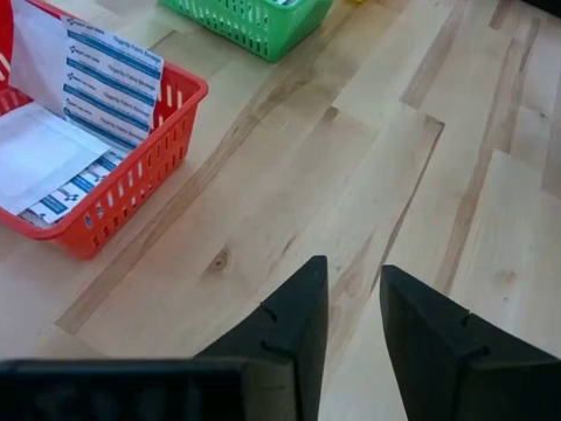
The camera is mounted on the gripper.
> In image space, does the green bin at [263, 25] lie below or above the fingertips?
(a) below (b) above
b
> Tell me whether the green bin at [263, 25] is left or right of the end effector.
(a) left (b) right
a
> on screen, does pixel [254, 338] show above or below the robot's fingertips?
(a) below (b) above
a
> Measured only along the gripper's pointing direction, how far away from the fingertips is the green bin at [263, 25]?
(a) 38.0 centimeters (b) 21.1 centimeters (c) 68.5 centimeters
b
